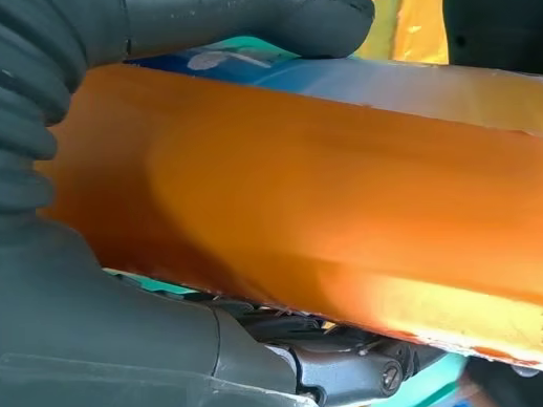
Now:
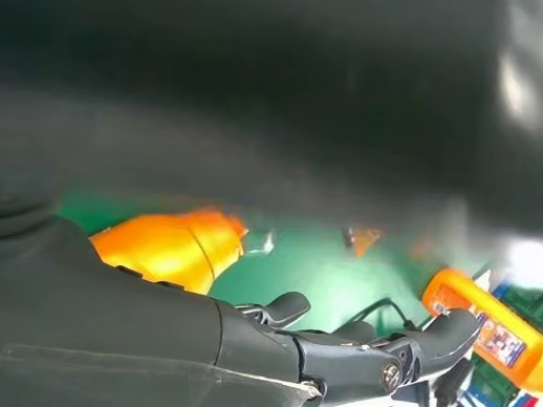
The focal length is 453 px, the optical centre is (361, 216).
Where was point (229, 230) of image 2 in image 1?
hidden
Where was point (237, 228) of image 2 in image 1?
hidden
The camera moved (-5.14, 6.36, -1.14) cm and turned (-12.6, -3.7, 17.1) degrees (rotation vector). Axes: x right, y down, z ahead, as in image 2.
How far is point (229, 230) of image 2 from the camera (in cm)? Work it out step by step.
Match in image 1: hidden, so can't triangulate
Depth by eye ≈ 32.5 cm
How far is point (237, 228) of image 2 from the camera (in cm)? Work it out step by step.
Match in image 1: hidden, so can't triangulate
Depth by eye ≈ 32.9 cm
